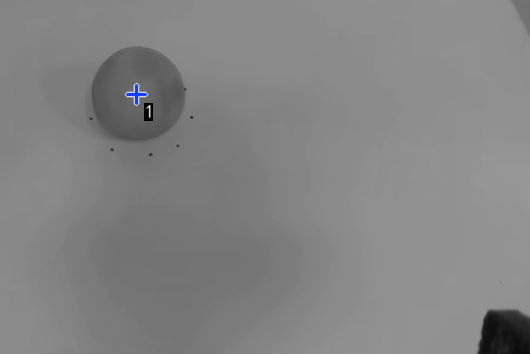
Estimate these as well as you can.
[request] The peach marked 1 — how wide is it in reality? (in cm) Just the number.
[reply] 6.3
